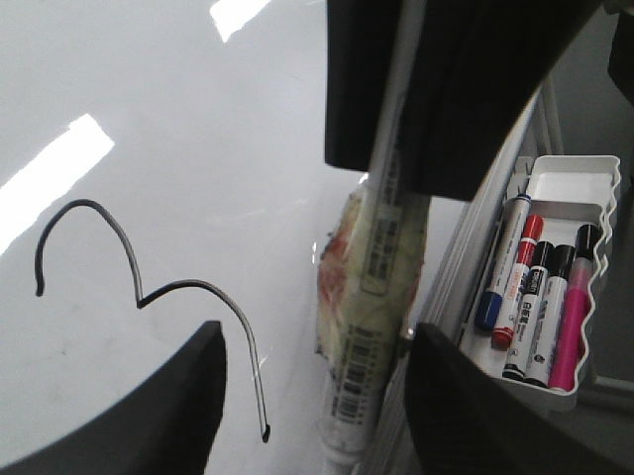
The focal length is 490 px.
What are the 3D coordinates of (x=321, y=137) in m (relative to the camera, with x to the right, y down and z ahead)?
(0.002, -0.047, 0.283)

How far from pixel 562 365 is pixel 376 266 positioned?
0.314 meters

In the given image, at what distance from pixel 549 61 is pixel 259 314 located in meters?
0.168

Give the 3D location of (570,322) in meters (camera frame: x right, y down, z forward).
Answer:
(0.193, 0.080, 0.377)

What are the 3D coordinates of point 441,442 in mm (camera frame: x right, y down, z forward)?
(23, 42, 91)

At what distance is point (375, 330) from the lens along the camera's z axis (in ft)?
0.355

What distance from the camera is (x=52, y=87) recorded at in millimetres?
237

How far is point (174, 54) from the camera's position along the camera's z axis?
273 mm

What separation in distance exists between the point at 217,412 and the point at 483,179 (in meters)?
0.073

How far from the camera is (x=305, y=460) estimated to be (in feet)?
0.651

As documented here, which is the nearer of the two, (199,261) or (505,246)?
(199,261)

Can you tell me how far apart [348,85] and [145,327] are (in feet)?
0.483

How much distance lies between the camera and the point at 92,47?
0.839ft

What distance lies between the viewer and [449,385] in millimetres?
88

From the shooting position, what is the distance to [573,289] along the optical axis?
400 mm

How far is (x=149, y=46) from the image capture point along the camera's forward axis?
0.884 ft

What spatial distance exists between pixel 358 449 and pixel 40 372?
5.07 inches

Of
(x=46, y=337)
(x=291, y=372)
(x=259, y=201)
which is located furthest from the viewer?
(x=259, y=201)

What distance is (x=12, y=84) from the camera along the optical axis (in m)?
0.230

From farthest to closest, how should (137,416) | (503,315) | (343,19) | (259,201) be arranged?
(503,315)
(259,201)
(343,19)
(137,416)

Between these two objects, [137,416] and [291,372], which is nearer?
[137,416]

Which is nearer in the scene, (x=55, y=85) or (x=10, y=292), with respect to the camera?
(x=10, y=292)

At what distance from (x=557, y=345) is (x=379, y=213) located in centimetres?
32.8
